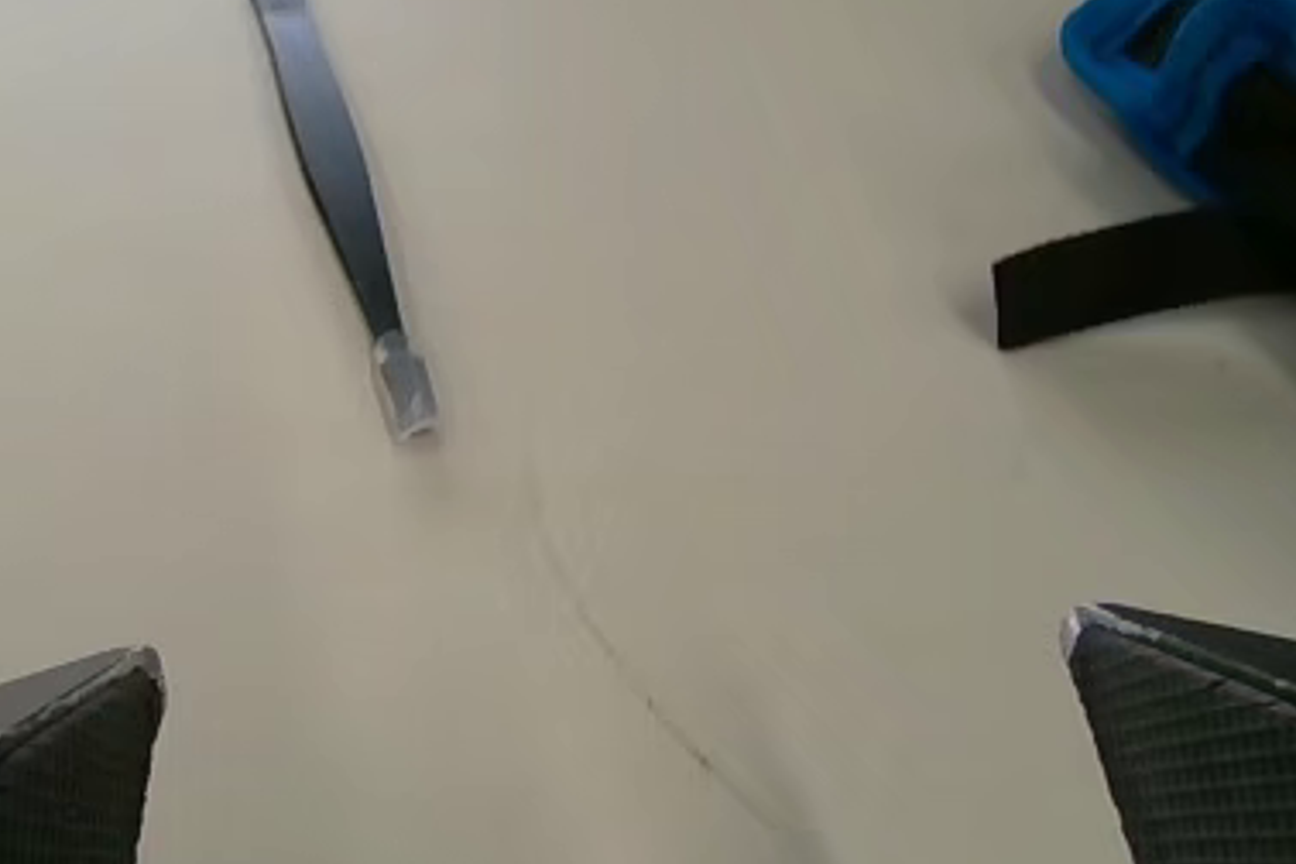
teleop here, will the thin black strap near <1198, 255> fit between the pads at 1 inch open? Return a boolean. True
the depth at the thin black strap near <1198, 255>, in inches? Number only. 8
